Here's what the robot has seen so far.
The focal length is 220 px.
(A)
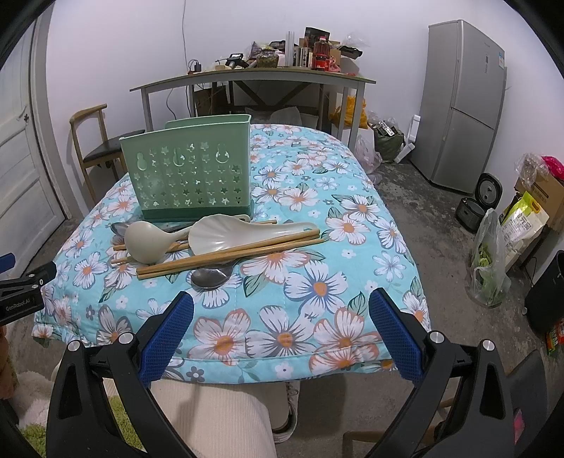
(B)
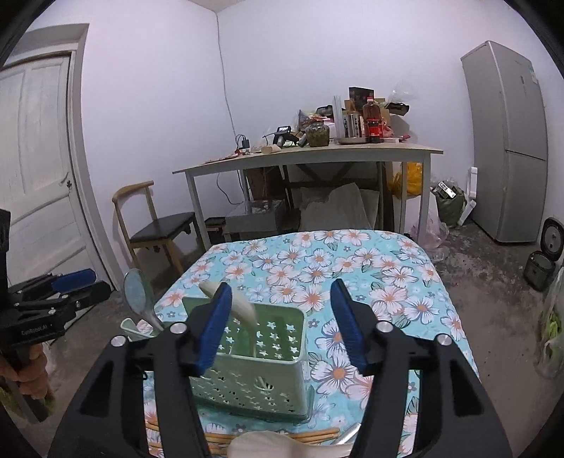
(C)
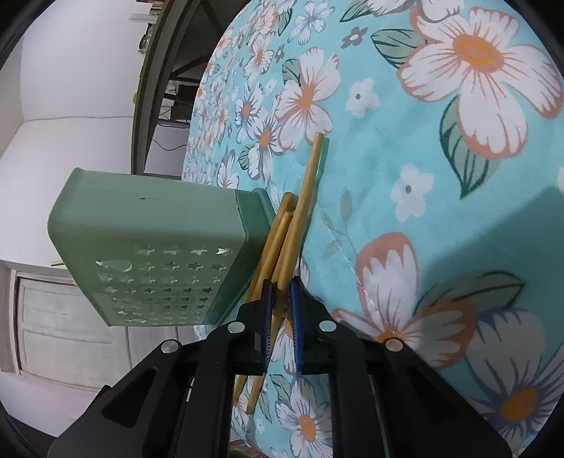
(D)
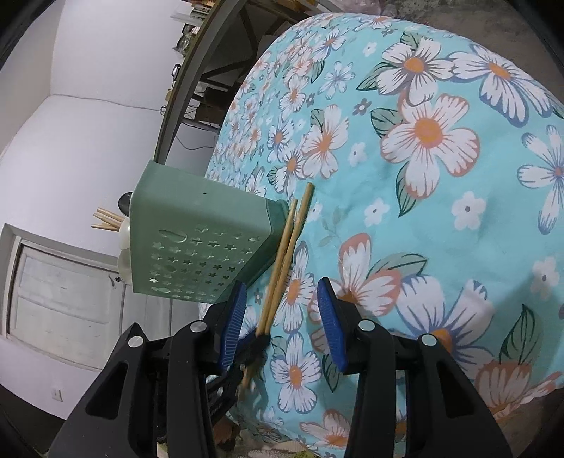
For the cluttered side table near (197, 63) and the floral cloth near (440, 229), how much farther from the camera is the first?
484 mm
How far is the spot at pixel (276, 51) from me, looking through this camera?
343 mm
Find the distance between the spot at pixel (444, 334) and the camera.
70 mm
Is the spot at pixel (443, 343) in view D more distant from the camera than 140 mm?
no
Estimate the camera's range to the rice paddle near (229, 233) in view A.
273 mm
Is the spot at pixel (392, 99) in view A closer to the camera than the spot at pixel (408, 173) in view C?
no
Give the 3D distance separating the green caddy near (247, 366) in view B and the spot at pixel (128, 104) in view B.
1706 mm
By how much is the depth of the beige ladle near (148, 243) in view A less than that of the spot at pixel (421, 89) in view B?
1103 mm
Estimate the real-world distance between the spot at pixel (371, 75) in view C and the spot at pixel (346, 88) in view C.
16 mm
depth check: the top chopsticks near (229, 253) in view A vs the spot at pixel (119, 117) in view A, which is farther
the spot at pixel (119, 117) in view A
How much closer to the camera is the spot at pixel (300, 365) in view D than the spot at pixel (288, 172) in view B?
1890 mm
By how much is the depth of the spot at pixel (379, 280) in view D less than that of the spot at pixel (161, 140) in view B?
1283 mm
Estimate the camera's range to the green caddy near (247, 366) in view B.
132 mm
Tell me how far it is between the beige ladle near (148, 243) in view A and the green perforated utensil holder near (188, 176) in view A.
103 mm
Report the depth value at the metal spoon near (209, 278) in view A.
224 mm
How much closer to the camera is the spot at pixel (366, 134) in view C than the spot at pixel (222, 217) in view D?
93 mm
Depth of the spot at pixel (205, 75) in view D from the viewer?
1326 mm
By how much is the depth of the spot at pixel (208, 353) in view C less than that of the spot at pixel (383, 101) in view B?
1309 mm
